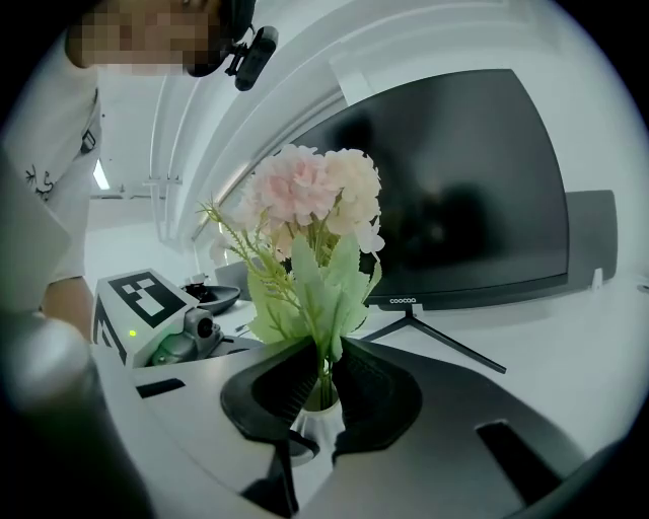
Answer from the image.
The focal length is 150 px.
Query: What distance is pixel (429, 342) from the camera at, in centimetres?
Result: 23.6cm
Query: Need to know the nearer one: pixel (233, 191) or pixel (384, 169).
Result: pixel (384, 169)
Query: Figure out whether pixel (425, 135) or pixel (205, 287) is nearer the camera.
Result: pixel (425, 135)
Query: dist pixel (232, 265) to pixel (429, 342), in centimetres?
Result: 95.0cm
